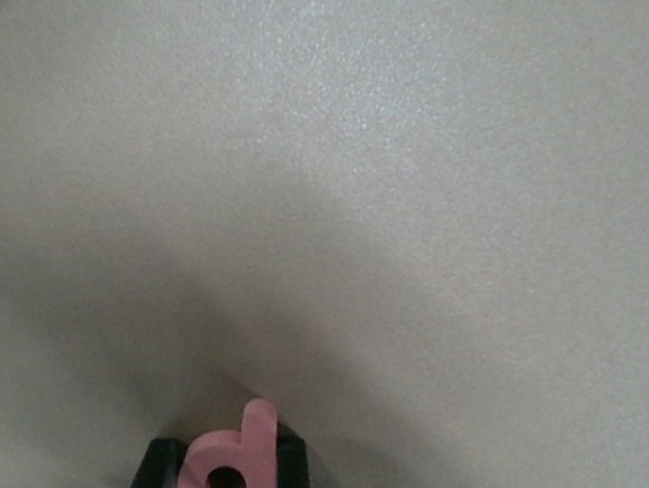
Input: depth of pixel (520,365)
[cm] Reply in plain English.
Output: That's 16.0 cm.
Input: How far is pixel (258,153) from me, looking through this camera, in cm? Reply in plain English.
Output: Pixel (258,153) sits about 14.8 cm away.
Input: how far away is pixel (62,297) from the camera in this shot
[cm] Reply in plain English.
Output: It's roughly 14.7 cm from the lens.
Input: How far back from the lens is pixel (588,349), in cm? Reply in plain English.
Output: The camera is 16.1 cm from pixel (588,349).
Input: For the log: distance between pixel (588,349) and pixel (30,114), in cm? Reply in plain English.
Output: 15.0 cm or so.
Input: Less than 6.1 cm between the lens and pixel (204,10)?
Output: Nope.
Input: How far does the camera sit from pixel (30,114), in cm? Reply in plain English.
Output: Pixel (30,114) sits about 14.1 cm away.
